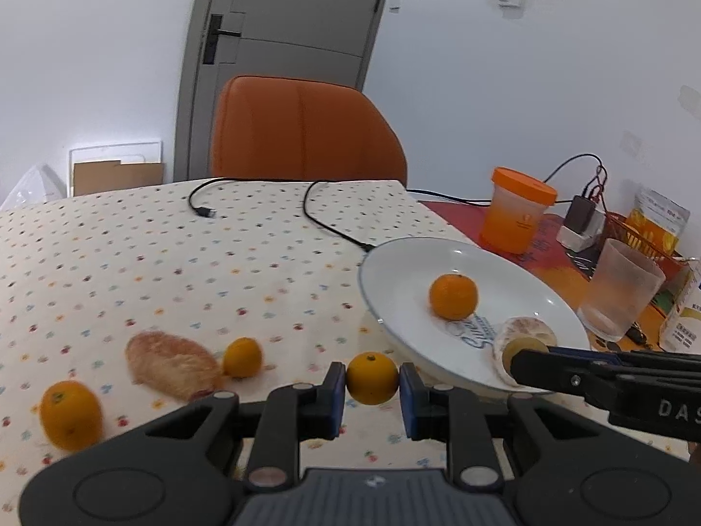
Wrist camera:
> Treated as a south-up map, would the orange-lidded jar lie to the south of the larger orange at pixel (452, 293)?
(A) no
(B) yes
B
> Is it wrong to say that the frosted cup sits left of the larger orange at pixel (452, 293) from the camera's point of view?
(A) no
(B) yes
B
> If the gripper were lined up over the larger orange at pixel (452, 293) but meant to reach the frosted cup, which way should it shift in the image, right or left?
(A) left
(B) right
B
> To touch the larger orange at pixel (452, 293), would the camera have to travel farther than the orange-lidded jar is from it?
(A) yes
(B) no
B
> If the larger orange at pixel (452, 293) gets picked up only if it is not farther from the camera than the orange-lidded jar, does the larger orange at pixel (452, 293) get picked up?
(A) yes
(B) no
A
